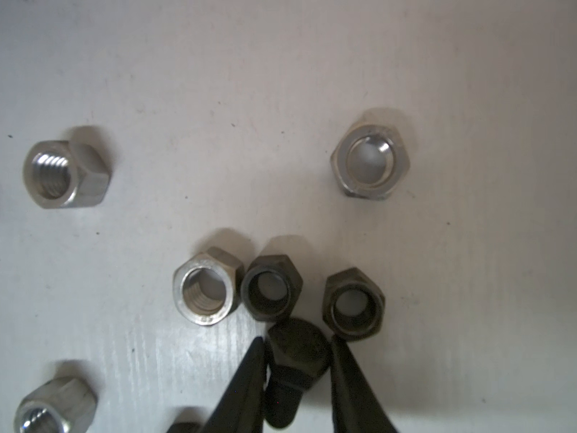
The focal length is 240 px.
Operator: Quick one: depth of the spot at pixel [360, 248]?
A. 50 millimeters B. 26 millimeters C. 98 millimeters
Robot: C.
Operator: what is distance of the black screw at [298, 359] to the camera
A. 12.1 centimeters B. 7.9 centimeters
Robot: B.
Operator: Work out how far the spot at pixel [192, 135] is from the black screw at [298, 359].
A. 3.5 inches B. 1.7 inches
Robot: A.
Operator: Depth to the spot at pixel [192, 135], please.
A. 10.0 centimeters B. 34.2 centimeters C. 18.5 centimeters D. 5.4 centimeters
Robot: A.
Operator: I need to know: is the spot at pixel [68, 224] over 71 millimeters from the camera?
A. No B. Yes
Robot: B.
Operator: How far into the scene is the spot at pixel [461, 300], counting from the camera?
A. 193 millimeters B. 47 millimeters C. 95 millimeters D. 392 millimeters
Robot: C.
